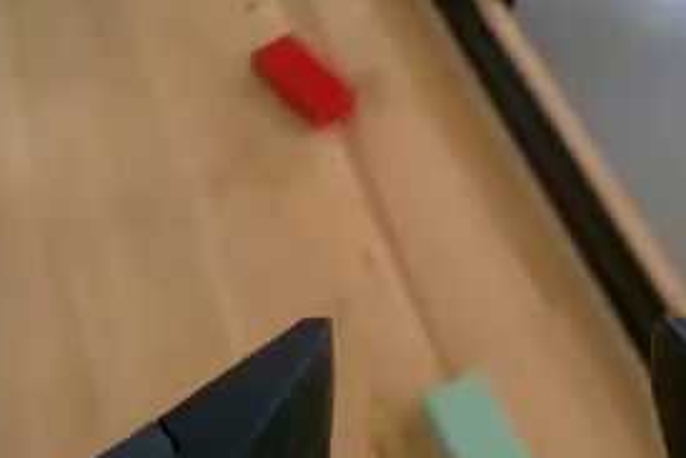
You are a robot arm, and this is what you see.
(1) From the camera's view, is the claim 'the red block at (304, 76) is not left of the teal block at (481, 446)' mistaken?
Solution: yes
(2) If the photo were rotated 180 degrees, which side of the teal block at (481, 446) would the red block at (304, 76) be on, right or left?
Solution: right
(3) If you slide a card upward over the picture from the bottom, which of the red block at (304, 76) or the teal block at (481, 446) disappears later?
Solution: the red block
